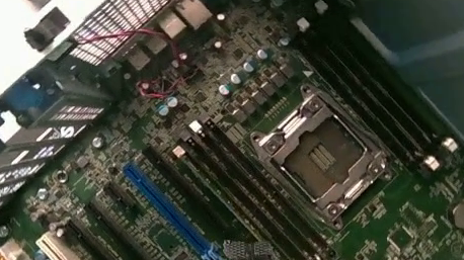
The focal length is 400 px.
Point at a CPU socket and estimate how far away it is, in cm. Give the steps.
Position in the image: (328, 156)
Opposite edges: (284, 120), (363, 191)
Span in the image = sqrt((363 - 284)**2 + (191 - 120)**2) = 106 px
Real span ~ 8.4 cm
Depth = focal length * real span / span in the image = 400 * 8.4 / 106 = 31.7 cm
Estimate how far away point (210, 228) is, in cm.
31.5
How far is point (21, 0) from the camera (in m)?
0.331
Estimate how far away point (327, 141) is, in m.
0.319
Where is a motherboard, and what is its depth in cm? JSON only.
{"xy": [261, 125], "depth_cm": 32.0}
